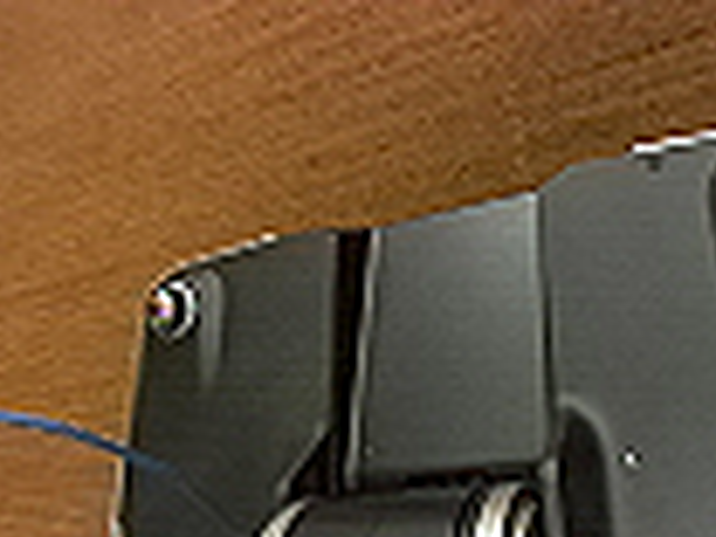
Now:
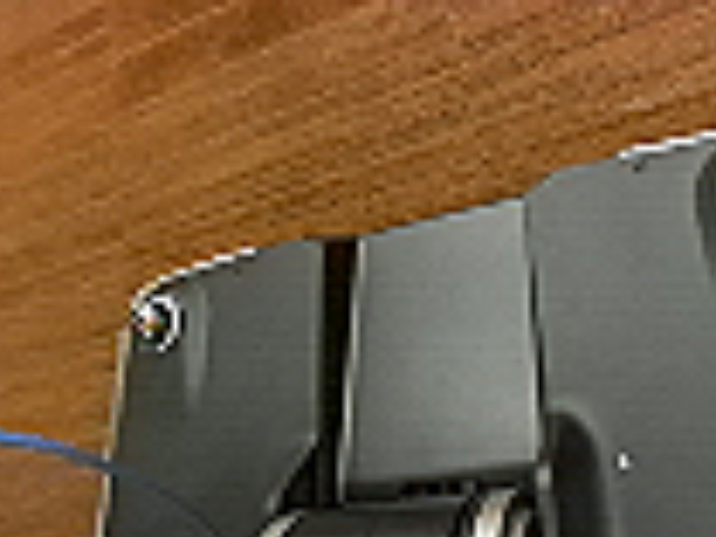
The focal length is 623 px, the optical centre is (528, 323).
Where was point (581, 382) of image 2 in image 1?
[590, 380]
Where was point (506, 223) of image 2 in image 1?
[519, 217]
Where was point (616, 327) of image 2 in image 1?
[626, 324]
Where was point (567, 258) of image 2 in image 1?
[580, 254]
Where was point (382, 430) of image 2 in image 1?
[392, 421]
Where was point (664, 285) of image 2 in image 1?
[675, 284]
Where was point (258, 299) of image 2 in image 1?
[272, 288]
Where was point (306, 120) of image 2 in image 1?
[322, 110]
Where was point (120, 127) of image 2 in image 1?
[139, 113]
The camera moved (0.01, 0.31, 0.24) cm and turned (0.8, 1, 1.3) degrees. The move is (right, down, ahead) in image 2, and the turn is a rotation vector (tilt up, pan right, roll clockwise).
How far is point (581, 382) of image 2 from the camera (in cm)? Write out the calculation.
In image 1: (590, 380)
Lens distortion: small
Without the rotation = (590, 380) rotated by (-0.8, -1, -1.3) degrees = (580, 387)
Parallax in y = 387 - 382 = 5 px, too small to triangulate
Depth ≈ 42.9 cm
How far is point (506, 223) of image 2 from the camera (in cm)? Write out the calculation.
In image 1: (519, 217)
Lens distortion: small
Without the rotation = (519, 217) rotated by (-0.8, -1, -1.3) degrees = (506, 226)
Parallax in y = 226 - 223 = 3 px, too small to triangulate
Depth ≈ 52.3 cm
